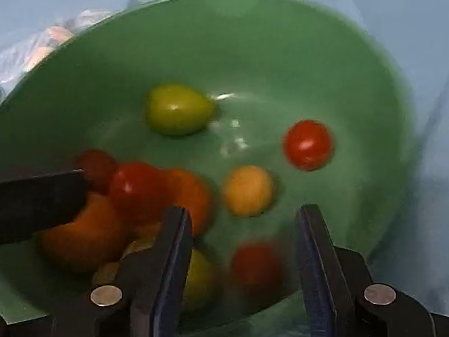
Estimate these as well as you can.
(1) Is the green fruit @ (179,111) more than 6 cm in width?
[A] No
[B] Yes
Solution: A
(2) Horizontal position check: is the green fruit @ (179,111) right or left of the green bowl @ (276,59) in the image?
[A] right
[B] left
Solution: B
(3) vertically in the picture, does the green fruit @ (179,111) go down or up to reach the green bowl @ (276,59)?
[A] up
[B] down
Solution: A
